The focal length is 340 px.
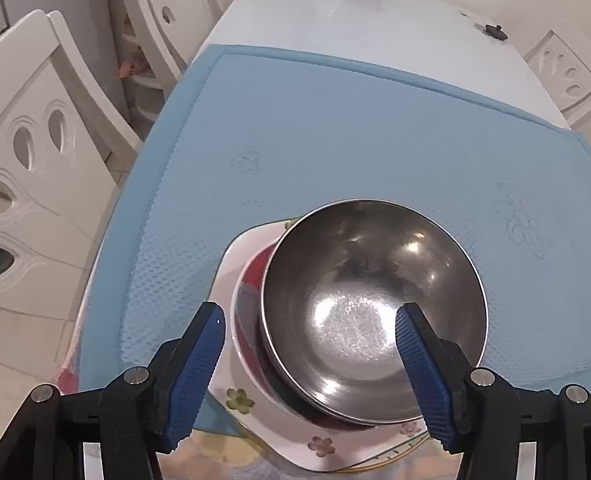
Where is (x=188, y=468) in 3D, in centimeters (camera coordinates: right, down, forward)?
(-8.0, 17.0, 20.5)

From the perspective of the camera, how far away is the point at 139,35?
1.410ft

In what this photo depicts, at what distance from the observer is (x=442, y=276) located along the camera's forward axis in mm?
179

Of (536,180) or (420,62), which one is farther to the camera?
(420,62)

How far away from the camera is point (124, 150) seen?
1.434ft

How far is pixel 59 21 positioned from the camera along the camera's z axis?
0.269 meters

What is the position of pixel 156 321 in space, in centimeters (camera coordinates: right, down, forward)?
(-11.0, 6.5, 25.3)

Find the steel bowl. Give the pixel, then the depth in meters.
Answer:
[373,311], 0.187 meters

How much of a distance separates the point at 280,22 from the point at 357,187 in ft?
1.344

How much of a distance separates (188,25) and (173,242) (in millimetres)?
509

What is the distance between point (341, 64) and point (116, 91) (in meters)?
1.040

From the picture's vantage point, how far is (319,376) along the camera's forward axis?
15.8 cm

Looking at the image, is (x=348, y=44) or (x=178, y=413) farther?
(x=348, y=44)

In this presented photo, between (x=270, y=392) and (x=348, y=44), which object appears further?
(x=348, y=44)

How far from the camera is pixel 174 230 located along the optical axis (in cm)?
29.4

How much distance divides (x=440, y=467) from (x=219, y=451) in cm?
17.7

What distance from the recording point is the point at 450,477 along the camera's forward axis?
0.219 meters

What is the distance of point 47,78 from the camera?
11.08 inches
